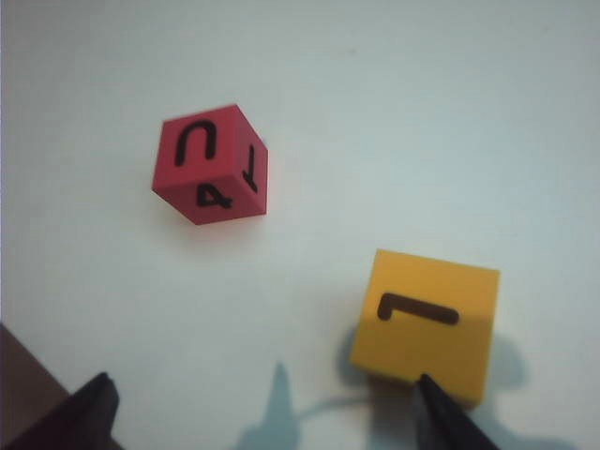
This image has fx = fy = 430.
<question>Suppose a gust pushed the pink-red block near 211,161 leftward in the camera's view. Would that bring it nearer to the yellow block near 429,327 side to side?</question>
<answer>No</answer>
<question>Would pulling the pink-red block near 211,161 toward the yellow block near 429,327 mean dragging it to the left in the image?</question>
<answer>No</answer>
